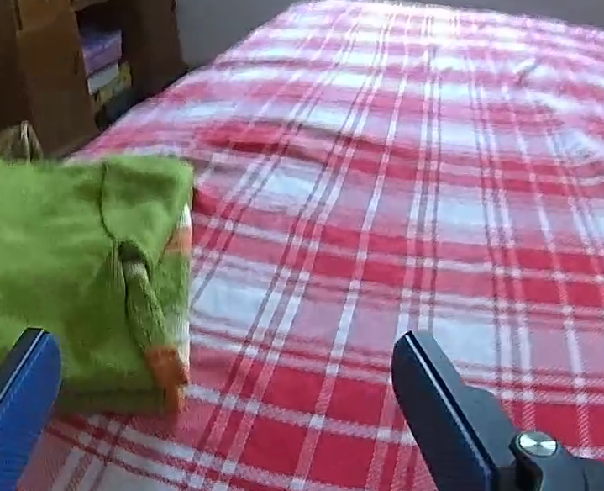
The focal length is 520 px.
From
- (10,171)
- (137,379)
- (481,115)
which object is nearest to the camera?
(137,379)

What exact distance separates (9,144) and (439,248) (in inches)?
58.63

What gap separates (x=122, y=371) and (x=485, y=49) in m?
0.950

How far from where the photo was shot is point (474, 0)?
1995 mm

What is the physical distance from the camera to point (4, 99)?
4.879 feet

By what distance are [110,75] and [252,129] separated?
1.679 m

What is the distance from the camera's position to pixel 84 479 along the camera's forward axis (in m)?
0.248

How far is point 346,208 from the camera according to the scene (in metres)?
0.461

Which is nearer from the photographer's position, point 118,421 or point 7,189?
point 118,421

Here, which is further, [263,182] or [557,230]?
[263,182]

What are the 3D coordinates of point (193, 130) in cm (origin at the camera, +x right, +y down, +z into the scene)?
(-12.6, -13.4, 58.5)

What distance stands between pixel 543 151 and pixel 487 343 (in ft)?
1.084

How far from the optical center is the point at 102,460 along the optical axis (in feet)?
0.845

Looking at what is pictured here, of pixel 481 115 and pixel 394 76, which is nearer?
pixel 481 115

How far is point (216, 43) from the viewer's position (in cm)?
237.8

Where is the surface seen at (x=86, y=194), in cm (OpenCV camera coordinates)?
(-17.6, -4.0, 39.9)

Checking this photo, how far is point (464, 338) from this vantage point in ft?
1.085

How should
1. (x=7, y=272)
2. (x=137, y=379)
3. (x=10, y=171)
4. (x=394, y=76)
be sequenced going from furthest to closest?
(x=394, y=76)
(x=10, y=171)
(x=7, y=272)
(x=137, y=379)

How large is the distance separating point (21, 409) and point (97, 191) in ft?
1.106

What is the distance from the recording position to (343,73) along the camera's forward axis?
772mm

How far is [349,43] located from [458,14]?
485 millimetres

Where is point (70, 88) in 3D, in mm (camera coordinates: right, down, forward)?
(-818, -556, 1653)

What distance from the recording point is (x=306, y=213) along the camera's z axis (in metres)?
0.455
